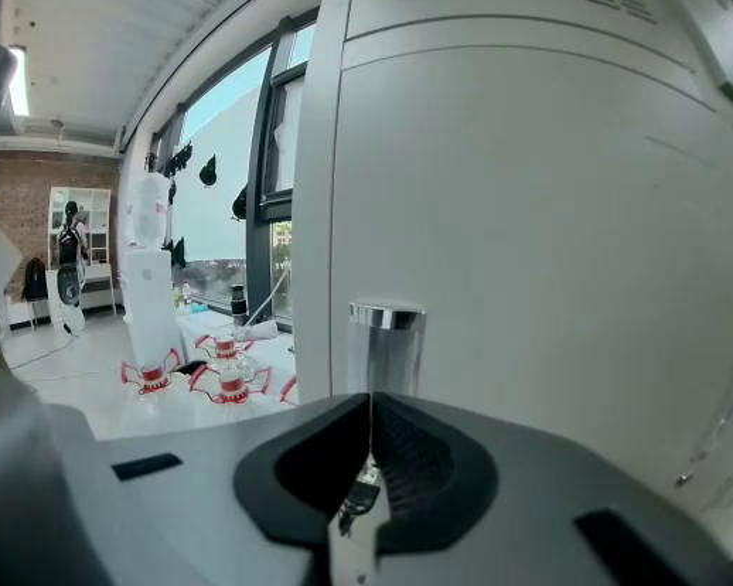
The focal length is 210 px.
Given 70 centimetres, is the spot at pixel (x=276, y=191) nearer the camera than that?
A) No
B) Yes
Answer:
A
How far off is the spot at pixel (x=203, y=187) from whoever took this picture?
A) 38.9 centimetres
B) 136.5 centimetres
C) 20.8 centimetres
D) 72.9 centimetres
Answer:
B
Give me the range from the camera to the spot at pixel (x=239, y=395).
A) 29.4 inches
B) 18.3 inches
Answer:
B
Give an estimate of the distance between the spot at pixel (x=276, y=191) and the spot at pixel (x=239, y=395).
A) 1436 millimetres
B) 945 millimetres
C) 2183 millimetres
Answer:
B
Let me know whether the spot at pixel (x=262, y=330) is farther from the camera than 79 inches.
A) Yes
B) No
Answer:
B
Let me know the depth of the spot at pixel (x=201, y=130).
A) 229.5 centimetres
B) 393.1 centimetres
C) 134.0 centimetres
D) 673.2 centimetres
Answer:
C
